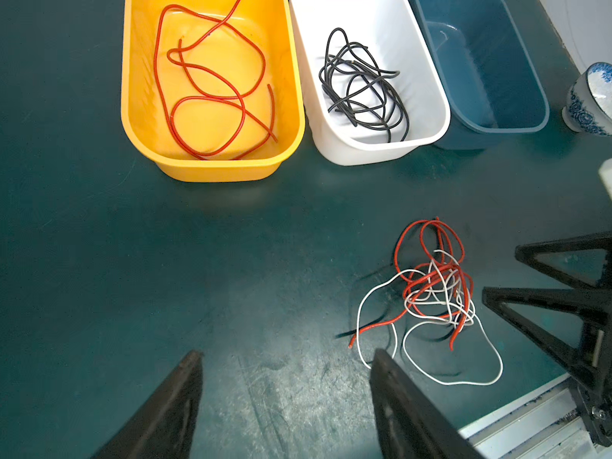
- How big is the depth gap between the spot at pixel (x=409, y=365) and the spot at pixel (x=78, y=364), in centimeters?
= 8.9
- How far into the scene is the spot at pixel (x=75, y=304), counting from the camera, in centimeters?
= 21.7
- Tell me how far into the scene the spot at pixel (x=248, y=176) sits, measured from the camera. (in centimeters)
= 26.6
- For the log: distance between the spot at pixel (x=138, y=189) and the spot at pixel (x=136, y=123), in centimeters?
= 6.5
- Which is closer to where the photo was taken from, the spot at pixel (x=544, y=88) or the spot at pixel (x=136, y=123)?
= spot at pixel (x=136, y=123)
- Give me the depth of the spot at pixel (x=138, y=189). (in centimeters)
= 25.3
